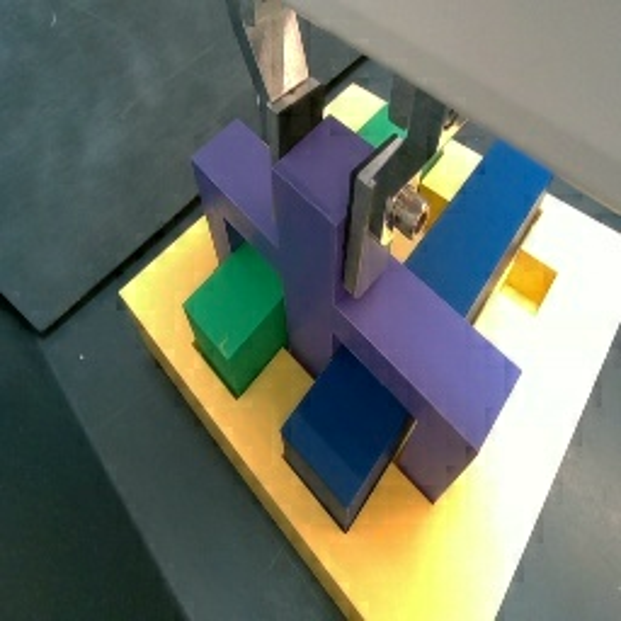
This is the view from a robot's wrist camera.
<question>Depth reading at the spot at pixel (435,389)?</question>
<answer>Approximately 13.0 cm</answer>
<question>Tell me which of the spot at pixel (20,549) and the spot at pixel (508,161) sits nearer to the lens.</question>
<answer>The spot at pixel (20,549)</answer>
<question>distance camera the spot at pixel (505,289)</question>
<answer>Approximately 24.8 cm</answer>
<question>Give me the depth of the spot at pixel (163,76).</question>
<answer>Approximately 32.4 cm</answer>
